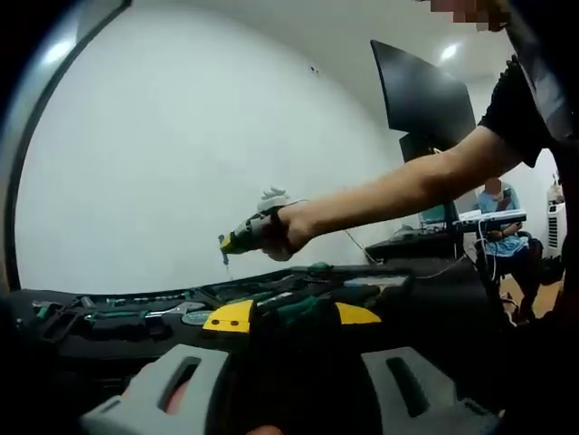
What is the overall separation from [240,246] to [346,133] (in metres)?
1.36

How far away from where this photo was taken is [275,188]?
16.39 inches

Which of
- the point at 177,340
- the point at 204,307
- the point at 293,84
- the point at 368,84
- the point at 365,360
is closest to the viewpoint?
the point at 365,360

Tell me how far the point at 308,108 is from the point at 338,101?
557 mm

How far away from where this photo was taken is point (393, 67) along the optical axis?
1.451ft

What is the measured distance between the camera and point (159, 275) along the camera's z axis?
1.516 feet

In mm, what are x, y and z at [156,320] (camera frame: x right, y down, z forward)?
(-174, 130, 171)

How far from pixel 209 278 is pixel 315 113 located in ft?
3.83

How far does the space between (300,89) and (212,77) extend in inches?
26.09

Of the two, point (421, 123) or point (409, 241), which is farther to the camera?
point (409, 241)

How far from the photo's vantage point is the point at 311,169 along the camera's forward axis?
1.03 m

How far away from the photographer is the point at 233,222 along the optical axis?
0.68 meters

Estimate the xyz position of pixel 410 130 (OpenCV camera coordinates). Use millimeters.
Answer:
(373, -280, 486)

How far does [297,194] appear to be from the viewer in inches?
36.41

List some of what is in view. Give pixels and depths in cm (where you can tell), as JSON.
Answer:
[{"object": "dark monitor", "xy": [421, 95], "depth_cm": 44.9}, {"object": "desk", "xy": [425, 243], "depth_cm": 98.6}, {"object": "open black toolbox", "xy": [136, 317]}, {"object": "seated person", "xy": [501, 227]}]

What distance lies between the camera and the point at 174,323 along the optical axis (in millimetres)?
171

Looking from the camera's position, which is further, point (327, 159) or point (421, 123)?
point (327, 159)

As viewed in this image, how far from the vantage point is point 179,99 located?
0.56 meters
